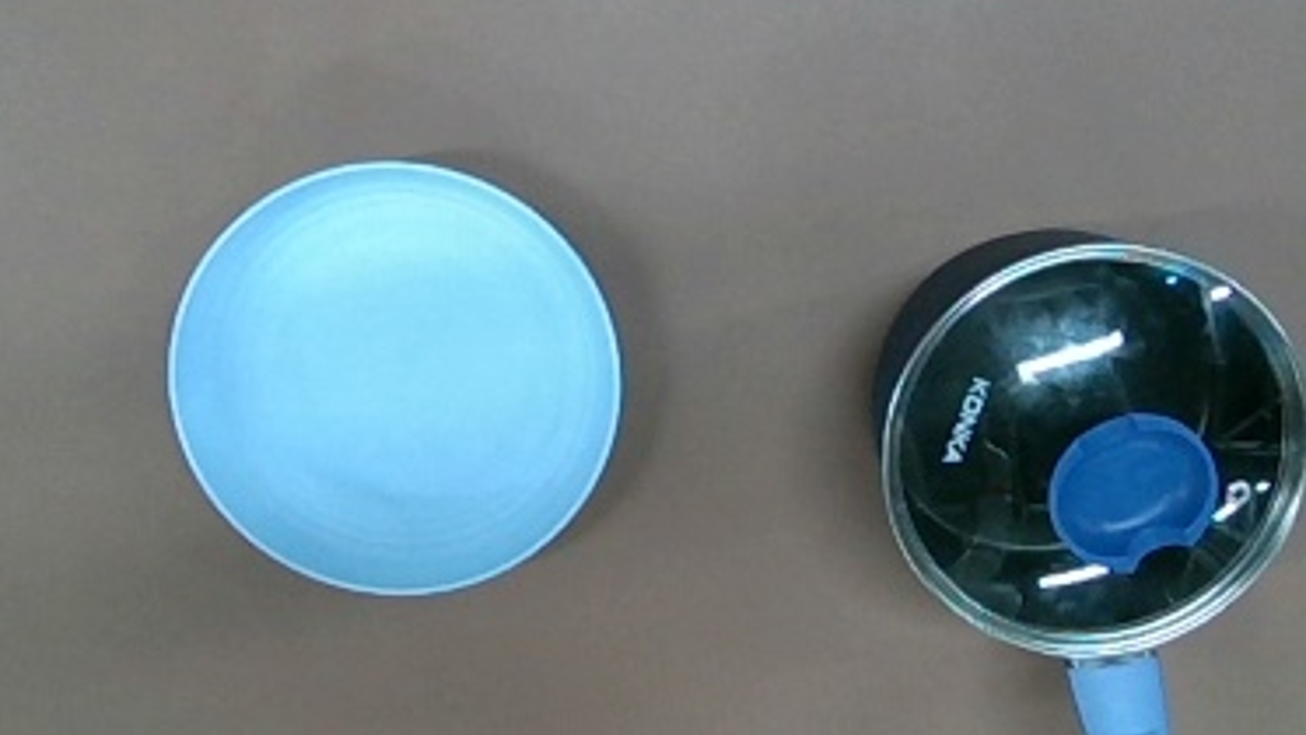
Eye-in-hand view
What's the minimum gripper opening that fits around the pale blue plate @ (x=397, y=376), in millimeters? 203 mm
